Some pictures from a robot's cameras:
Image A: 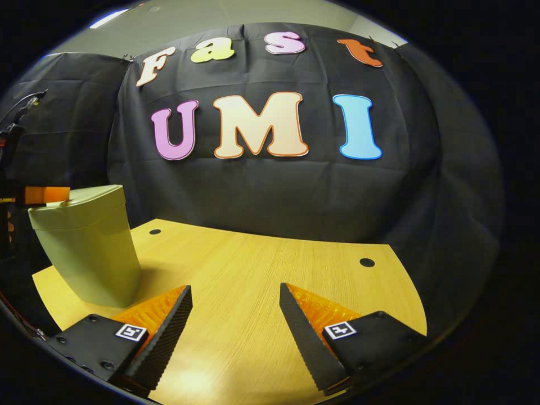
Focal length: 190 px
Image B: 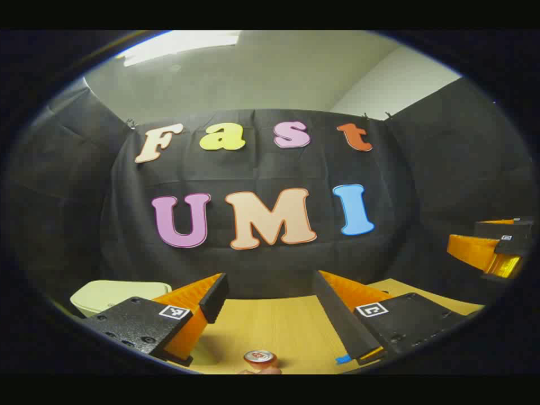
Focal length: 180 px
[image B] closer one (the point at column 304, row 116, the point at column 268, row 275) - The point at column 268, row 275
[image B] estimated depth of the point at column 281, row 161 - 31.3 inches
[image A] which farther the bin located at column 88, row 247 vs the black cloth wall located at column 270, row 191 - The black cloth wall
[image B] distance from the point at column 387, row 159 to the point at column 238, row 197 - 31.0 inches
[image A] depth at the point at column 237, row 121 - 24.9 inches
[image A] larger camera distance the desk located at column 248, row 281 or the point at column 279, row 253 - The point at column 279, row 253
